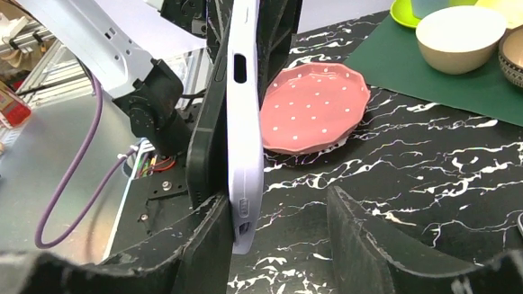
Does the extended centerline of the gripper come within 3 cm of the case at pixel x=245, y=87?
no
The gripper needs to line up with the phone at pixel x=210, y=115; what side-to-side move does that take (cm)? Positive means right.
-2.6
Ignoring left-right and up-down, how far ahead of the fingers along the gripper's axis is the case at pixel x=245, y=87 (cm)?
2.1
